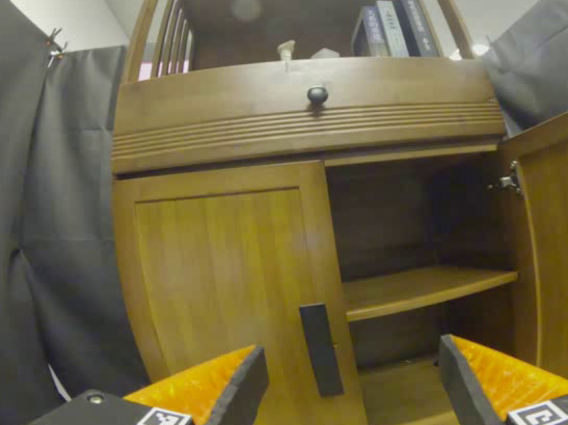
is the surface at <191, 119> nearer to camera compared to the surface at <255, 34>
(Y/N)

Y.

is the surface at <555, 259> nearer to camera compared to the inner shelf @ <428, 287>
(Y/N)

Y.

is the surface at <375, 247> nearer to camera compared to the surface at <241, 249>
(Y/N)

N.

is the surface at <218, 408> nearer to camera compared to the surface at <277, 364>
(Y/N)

Y.

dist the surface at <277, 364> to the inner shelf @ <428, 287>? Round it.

~27 cm.

